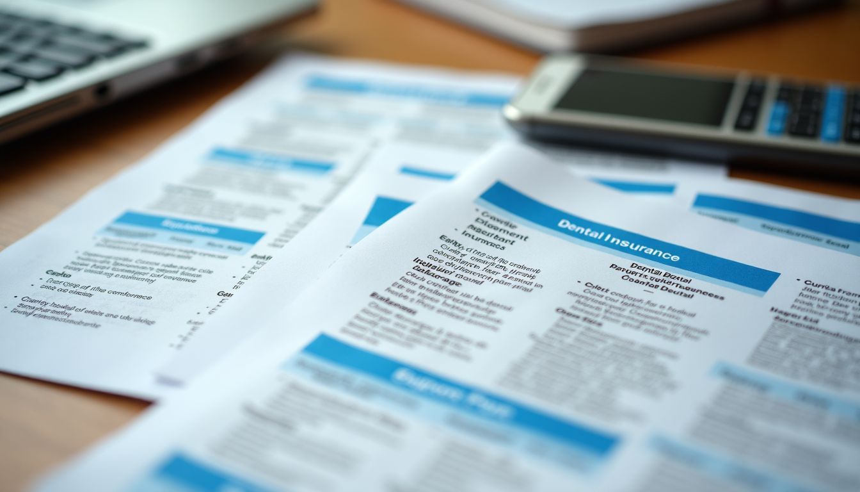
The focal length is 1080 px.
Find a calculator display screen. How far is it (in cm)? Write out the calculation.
Position in the image: (649, 95)
Edge pixels: (562, 95), (727, 101)
Size in the image = √((727 − 562)² + (101 − 95)²) = 165 px
Real size ≈ 5.1 cm
Depth = focal length × real size ÷ size in the image = 1080 × 5.1 ÷ 165 = 33.4 cm
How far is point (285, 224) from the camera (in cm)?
29.3
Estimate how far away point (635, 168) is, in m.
0.315
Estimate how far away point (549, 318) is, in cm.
25.2
